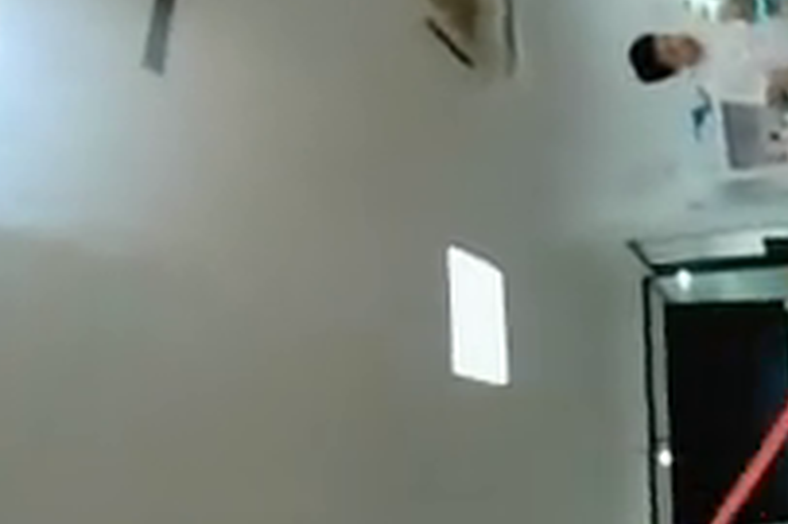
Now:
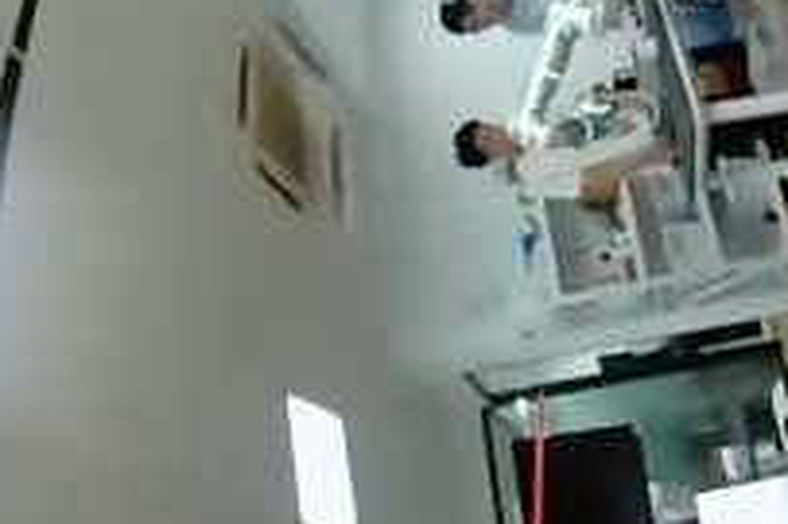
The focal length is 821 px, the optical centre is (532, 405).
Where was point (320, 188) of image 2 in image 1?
[492, 47]
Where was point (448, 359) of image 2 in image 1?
[612, 225]
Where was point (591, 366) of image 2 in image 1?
[756, 246]
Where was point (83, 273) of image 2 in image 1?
[246, 118]
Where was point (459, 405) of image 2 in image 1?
[620, 272]
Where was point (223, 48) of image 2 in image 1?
out of view
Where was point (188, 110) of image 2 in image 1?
out of view
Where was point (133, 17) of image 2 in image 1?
out of view
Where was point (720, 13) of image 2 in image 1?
out of view
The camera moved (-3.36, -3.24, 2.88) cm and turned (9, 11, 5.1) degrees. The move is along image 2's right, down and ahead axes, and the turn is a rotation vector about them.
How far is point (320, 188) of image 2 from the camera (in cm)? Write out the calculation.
Match in image 1: (492, 47)
Lens distortion: too large to triangulate
Estimated depth ≈ 428.8 cm
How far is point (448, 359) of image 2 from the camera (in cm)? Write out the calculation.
Match in image 1: (612, 225)
Lens distortion: small
With the camera's turn undone = (612, 225) rotated by (-9, -11, -5.1) degrees = (443, 358)
Disparity in x = 443 - 448 = -5 px, too small to triangulate
Estimated depth ≈ 502.5 cm
